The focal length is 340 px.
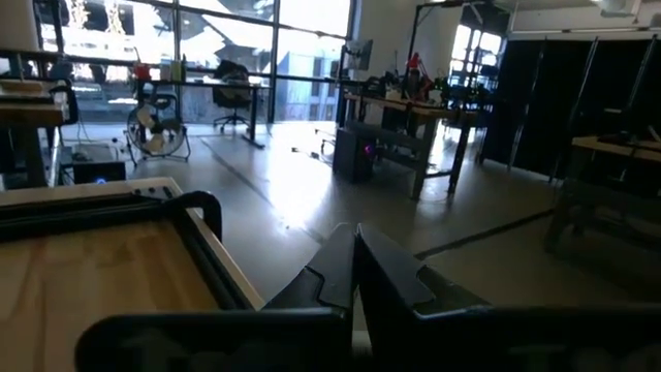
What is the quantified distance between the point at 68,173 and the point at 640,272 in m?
3.570

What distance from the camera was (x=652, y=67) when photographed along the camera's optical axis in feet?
10.448

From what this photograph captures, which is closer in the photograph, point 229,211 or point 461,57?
point 229,211

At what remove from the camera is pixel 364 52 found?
395.1cm

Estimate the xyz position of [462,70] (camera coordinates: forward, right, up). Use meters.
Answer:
(4.554, 1.822, 1.534)

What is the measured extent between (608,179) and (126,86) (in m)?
4.556

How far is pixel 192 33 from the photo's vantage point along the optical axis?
417.1 cm

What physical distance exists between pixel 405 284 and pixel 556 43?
508.0 centimetres

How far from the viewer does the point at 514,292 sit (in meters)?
1.888

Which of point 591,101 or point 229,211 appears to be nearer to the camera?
point 229,211

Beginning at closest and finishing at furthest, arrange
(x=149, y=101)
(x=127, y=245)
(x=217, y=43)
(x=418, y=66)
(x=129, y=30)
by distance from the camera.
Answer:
1. (x=127, y=245)
2. (x=418, y=66)
3. (x=149, y=101)
4. (x=129, y=30)
5. (x=217, y=43)

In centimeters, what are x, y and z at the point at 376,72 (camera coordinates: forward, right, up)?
(410.5, 58.7, 135.2)

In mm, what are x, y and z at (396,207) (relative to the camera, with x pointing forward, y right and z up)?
(2946, 592, -207)

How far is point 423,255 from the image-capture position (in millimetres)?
2181

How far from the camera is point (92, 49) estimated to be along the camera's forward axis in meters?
3.598

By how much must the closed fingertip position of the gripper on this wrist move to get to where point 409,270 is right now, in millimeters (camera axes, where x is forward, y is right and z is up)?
(-36, 7, 0)

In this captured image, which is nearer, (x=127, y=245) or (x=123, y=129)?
(x=127, y=245)

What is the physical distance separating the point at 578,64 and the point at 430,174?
92.92 inches

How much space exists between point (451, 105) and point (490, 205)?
103.1 cm

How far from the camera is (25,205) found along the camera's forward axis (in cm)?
44.6

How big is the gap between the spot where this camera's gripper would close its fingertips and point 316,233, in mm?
2235

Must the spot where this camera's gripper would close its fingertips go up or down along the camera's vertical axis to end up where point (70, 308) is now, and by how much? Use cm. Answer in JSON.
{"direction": "down", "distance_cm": 9.7}

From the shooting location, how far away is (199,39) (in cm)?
423.5

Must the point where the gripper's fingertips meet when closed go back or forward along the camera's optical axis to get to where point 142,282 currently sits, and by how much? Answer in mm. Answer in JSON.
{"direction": "forward", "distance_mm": 243}

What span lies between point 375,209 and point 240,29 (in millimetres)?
3205

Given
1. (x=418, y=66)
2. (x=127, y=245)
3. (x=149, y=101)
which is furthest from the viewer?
(x=149, y=101)

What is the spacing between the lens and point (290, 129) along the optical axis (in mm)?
5115
